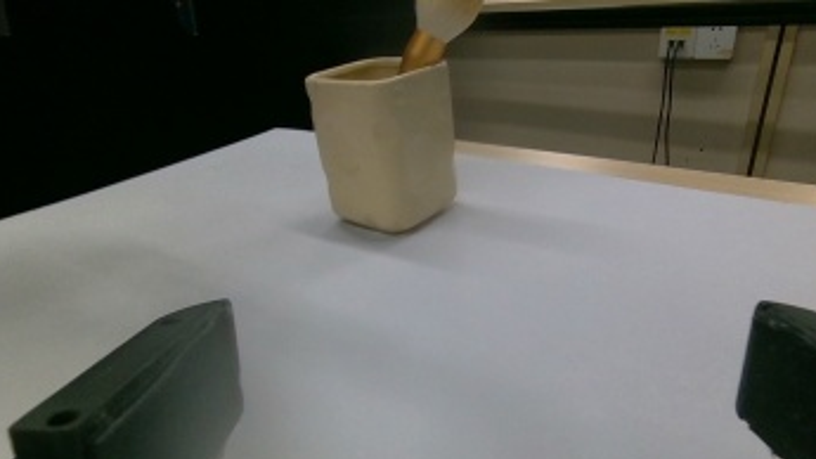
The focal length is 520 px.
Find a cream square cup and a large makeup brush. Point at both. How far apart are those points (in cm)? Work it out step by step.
Cream square cup: at (381, 112), depth ≈ 32.5 cm
Large makeup brush: at (426, 50), depth ≈ 34.6 cm
Difference across the image ≈ 5.6 cm
Depth difference = 34.6 - 32.5 = 2.1 cm
Distance = √(difference across the image² + depth difference²) = √(5.6² + 2.1²) = 6.0 cm
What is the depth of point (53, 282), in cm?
36.3
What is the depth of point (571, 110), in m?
1.527
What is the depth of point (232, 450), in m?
0.216
